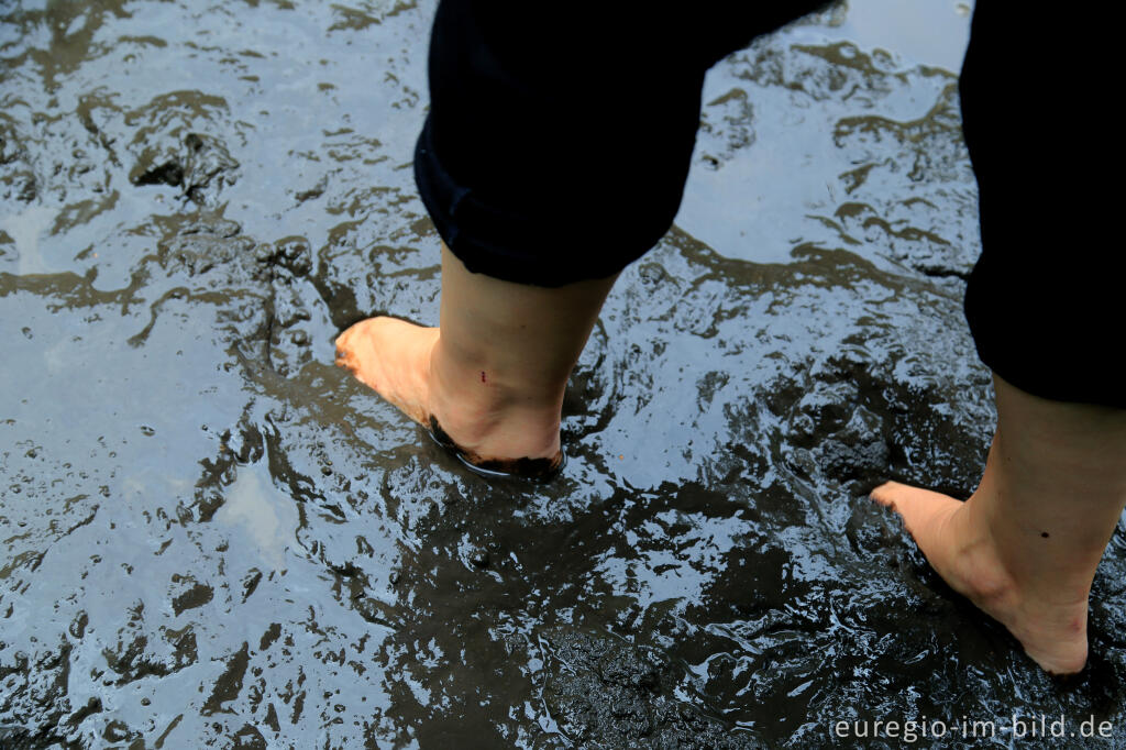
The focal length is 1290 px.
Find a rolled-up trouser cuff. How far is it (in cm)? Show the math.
Position in the image: (527, 232)
Edge pixels: (423, 202), (636, 260)
Size in pixels = √((636 − 423)² + (260 − 202)²) = 221 px
Physical size ≈ 16.0 cm
Depth = focal length × physical size ÷ size in pixels = 1290 × 16.0 ÷ 221 = 93.4 cm
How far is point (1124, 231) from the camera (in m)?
0.89
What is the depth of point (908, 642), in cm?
117.1
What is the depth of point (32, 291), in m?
1.30
